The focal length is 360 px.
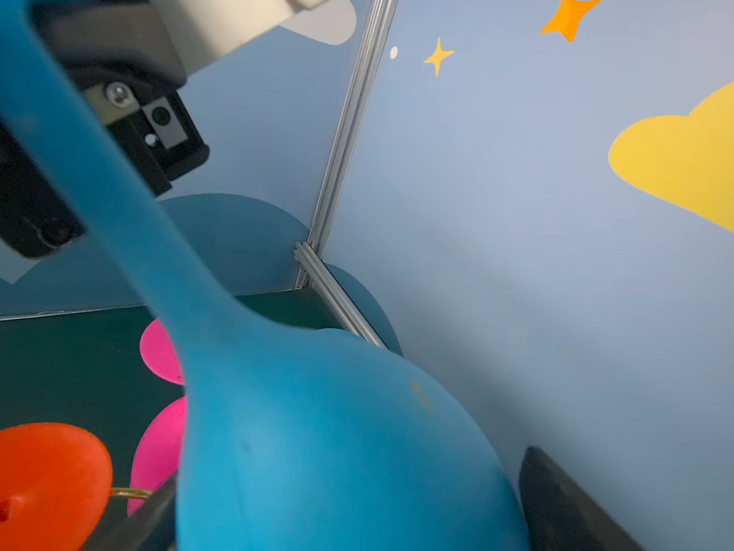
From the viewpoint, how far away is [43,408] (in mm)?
479

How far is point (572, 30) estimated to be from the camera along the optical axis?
16.90 inches

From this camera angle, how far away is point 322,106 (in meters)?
0.73

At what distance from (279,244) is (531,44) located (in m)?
0.61

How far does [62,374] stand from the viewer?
525 mm

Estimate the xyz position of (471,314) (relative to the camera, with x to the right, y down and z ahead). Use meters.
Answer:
(0.162, 0.056, 0.572)

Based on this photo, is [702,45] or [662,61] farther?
[662,61]

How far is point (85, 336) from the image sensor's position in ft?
1.92

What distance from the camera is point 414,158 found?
2.113 feet

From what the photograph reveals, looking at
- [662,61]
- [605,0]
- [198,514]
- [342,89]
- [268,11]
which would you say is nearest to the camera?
[198,514]

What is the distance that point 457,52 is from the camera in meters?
0.56

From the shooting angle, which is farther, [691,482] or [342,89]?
[342,89]

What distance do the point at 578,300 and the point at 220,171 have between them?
632mm

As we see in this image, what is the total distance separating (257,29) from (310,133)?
0.66 meters

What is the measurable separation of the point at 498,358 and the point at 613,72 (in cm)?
36.2

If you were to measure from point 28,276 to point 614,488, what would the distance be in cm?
92.2

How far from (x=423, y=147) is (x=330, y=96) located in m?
0.24

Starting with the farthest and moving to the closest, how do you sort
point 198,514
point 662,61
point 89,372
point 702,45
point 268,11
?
1. point 89,372
2. point 662,61
3. point 702,45
4. point 268,11
5. point 198,514

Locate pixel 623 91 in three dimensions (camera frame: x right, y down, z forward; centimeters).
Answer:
(27.9, -18.8, 39.6)

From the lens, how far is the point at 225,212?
742 mm

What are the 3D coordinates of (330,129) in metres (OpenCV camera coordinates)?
(-0.080, -0.295, 0.767)

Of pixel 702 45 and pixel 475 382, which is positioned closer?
pixel 702 45

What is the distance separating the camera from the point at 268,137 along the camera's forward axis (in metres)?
0.70
